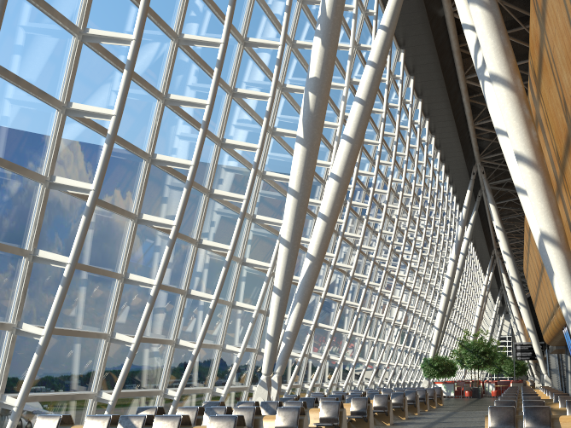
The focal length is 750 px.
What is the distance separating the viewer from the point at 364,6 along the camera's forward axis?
25307 mm

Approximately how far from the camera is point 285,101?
66.2 ft

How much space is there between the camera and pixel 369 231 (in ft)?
104

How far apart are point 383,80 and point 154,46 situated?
14.9 m

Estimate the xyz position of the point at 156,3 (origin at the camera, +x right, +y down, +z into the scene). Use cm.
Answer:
(-221, -355, 1370)

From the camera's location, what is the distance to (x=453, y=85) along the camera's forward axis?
35218 millimetres

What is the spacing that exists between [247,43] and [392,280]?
77.1ft

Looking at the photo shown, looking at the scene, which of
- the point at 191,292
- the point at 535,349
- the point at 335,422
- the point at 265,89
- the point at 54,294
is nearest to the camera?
the point at 54,294

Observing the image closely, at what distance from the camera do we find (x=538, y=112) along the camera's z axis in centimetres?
1612

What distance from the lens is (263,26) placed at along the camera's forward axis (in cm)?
1811

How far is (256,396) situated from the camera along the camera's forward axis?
696 inches

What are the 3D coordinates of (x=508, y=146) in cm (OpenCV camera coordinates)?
(549, -164, 1901)

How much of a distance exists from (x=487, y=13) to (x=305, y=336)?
43.0 ft

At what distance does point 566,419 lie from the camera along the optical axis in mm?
11498

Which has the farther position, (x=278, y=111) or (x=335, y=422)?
(x=278, y=111)

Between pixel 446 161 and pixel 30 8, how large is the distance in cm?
3704

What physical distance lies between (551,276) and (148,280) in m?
9.50

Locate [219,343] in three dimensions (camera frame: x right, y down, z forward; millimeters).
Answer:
(-1656, 3228, 18682)

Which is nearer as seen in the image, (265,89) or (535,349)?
(265,89)

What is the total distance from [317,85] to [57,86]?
22.8ft

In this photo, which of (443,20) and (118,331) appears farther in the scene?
(443,20)

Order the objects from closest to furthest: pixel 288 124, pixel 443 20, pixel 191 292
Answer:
pixel 191 292 < pixel 288 124 < pixel 443 20

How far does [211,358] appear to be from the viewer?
1835 centimetres
